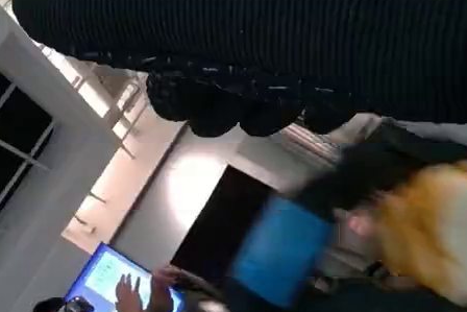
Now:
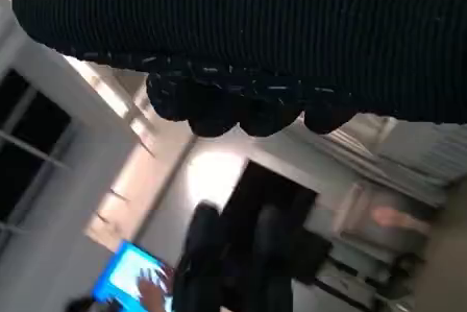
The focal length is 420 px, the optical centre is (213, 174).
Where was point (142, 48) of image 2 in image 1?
on the gripper
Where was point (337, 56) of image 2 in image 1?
on the gripper
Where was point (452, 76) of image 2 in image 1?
on the gripper
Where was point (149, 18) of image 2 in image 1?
on the gripper
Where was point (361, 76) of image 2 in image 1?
on the gripper
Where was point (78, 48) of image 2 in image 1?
on the gripper
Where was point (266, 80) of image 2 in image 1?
on the gripper
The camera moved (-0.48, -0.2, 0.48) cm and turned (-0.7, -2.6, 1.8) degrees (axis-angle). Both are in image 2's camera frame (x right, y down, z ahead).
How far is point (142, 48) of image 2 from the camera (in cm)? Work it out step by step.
Match in image 1: it moves with the camera, so can't triangulate
Depth: about 7.2 cm
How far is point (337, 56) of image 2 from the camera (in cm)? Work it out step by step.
Match in image 1: it moves with the camera, so can't triangulate
Depth: about 6.0 cm
